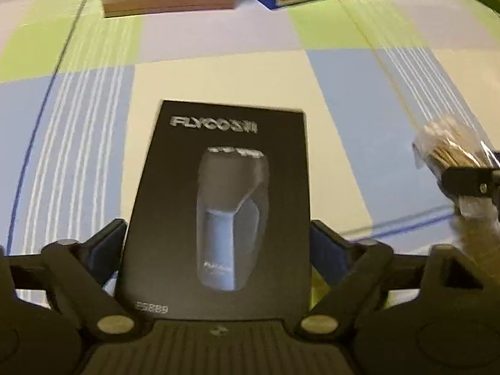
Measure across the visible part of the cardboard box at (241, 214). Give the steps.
True span ≈ 7.4 cm
Edge pixels: (133, 207), (309, 220)
Apparent span = √((309 − 133)² + (220 − 207)²) = 176 px
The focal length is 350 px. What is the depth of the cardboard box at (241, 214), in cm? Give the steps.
Depth = focal length × true span ÷ apparent span = 350 × 7.4 ÷ 176 = 14.7 cm
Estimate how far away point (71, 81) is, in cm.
26.4
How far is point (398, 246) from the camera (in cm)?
17.9
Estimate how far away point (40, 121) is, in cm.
23.7
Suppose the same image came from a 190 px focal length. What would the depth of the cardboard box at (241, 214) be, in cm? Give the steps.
Depth = focal length × true span ÷ apparent span = 190 × 7.4 ÷ 176 = 8.0 cm
